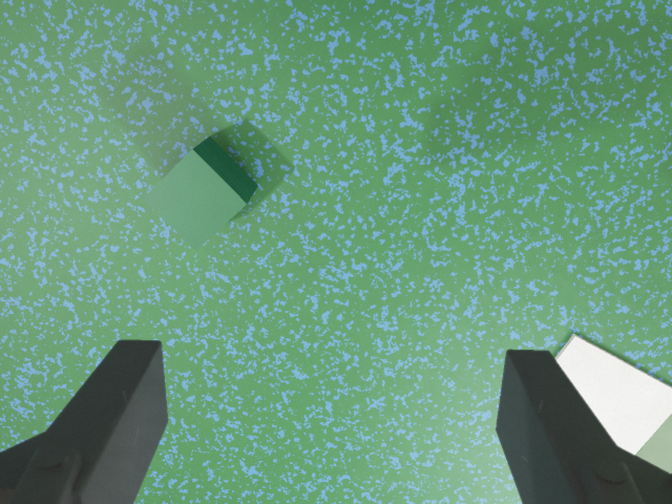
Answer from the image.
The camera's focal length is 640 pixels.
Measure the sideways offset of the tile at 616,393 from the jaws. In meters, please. 0.12 meters right
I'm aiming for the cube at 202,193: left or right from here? left
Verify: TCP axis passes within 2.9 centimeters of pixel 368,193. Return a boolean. true
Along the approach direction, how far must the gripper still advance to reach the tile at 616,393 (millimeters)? around 116 millimeters
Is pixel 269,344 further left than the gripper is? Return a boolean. true
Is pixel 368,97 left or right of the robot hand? right
